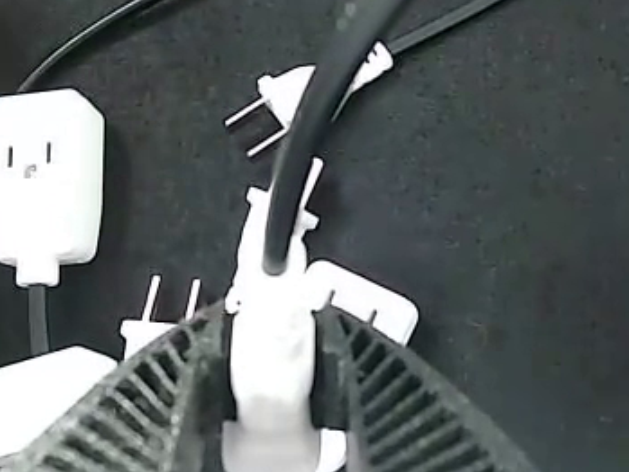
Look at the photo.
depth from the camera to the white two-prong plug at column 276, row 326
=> ~11.9 cm
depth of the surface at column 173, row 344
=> ~12.0 cm
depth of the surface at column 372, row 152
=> ~23.8 cm
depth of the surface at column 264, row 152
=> ~24.4 cm
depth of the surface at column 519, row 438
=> ~20.8 cm
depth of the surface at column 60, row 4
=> ~27.2 cm
